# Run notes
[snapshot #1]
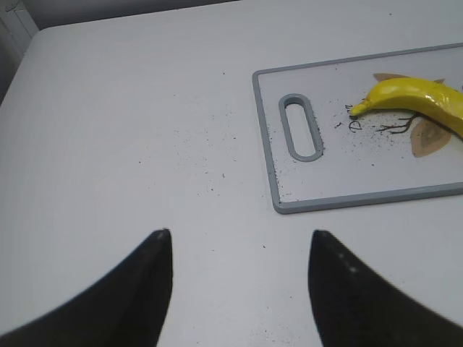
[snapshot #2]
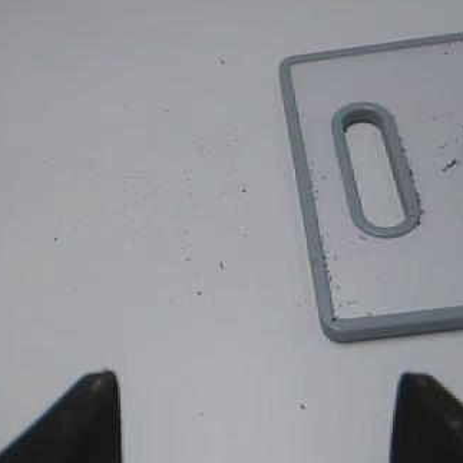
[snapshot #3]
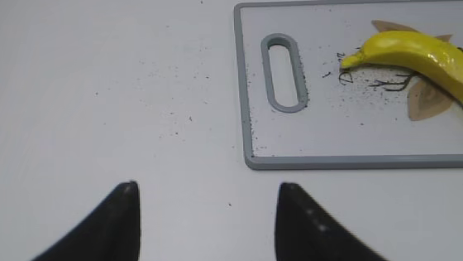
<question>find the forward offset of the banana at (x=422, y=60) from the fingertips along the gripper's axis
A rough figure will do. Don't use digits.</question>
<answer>thirty centimetres</answer>
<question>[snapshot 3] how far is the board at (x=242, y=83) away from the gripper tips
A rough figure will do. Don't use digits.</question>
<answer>thirty-two centimetres</answer>
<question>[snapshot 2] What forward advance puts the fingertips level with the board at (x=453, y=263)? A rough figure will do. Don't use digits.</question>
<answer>twenty-six centimetres</answer>
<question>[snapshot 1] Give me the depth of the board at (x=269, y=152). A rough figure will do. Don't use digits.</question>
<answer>forty-two centimetres</answer>
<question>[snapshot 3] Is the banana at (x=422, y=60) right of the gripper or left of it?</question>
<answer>right</answer>
